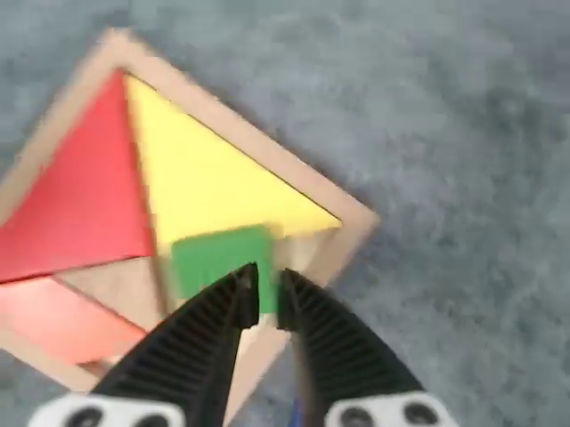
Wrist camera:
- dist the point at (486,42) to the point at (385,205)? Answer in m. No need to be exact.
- 0.08 m
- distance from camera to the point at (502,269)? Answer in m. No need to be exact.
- 0.17 m
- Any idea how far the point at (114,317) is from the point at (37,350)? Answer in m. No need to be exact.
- 0.03 m
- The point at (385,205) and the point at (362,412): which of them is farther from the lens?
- the point at (385,205)
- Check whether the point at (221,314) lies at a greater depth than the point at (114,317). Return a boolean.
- false
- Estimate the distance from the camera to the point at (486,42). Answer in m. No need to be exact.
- 0.16 m
